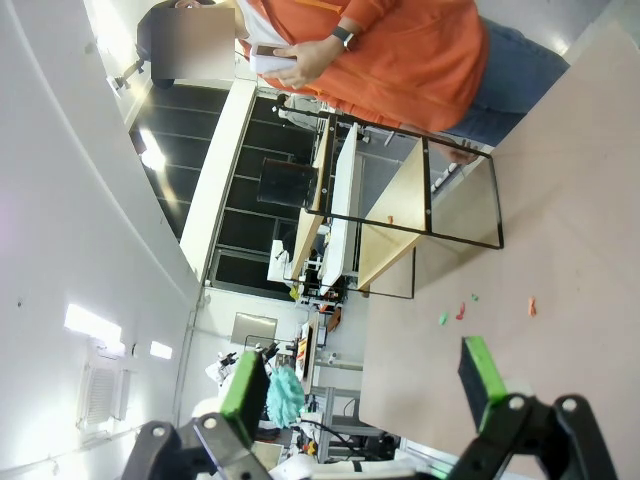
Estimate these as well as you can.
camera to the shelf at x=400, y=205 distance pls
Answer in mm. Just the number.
677
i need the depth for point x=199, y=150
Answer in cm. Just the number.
465.9
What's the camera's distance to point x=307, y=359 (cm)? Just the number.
237.3
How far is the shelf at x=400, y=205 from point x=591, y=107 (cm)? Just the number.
39.3
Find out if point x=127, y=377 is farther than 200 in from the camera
Nope.
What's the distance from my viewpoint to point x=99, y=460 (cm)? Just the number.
241.5
